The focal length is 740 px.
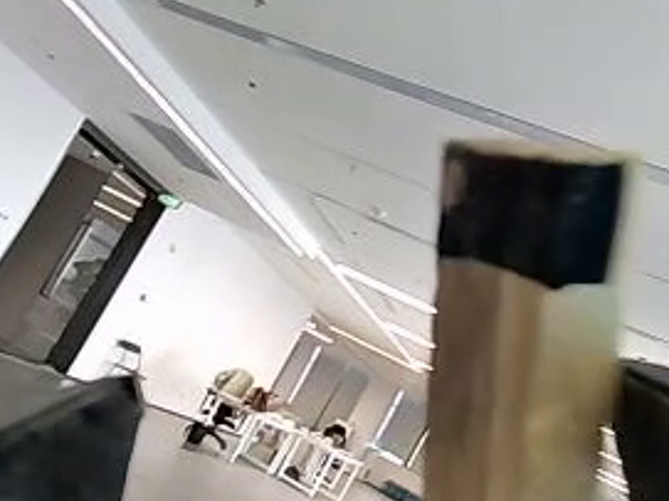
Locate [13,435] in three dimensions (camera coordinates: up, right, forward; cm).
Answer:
(-1.7, -3.0, 6.8)

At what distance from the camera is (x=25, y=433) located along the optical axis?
70mm

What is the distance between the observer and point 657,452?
0.080 meters

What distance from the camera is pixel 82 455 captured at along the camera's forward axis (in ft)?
0.265

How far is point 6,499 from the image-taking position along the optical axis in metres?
0.065

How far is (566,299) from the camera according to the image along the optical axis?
0.273 ft

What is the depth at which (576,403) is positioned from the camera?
84 millimetres

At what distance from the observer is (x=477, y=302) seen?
0.085 m

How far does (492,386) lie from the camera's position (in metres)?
0.083

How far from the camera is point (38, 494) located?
71 millimetres
